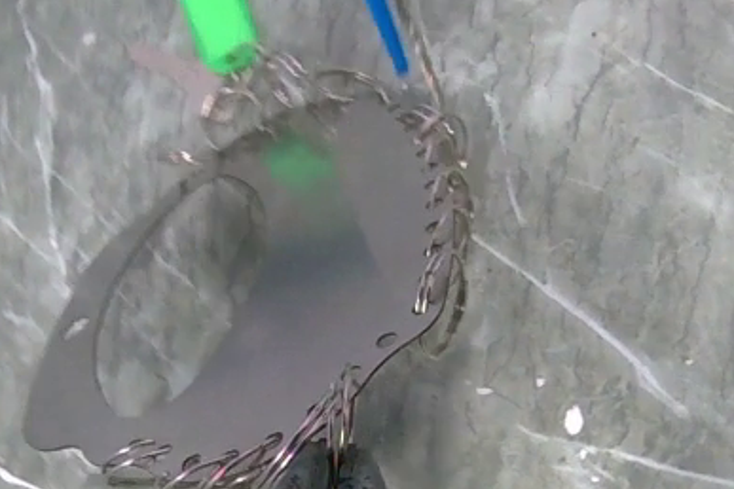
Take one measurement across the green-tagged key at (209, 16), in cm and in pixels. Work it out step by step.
Physical span: about 2.1 cm
Endpoints: (189, 23), (246, 5)
Span in the image = sqrt((246 - 189)^2 + (23 - 5)^2) = 60 px
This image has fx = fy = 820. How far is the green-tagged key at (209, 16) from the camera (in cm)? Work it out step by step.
Depth = focal length * physical span / span in the image = 820 * 2.1 / 60 = 28.7 cm
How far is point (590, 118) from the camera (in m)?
0.259
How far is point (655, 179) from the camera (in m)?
0.252
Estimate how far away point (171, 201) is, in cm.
28.7
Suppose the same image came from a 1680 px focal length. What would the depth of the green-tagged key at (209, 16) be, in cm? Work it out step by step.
Depth = focal length * physical span / span in the image = 1680 * 2.1 / 60 = 58.8 cm
